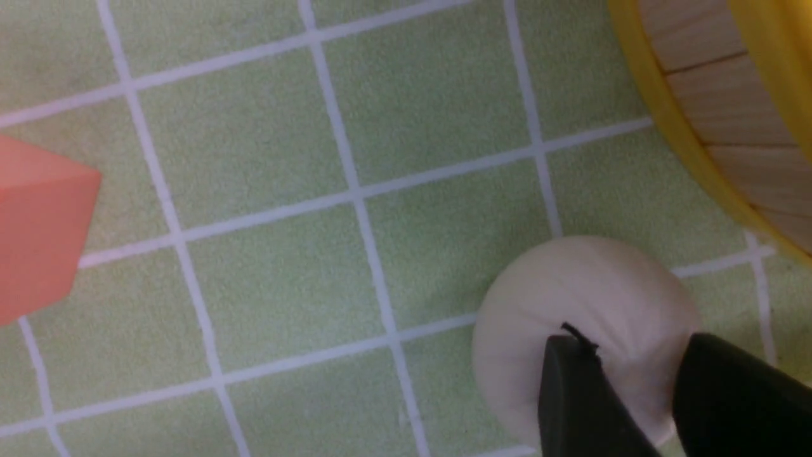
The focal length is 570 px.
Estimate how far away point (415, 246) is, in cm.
15.2
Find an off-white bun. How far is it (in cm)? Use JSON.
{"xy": [571, 298], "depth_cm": 12.1}
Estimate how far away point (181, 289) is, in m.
0.155
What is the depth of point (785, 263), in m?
0.150
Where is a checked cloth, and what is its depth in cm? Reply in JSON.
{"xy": [254, 266], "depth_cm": 15.4}
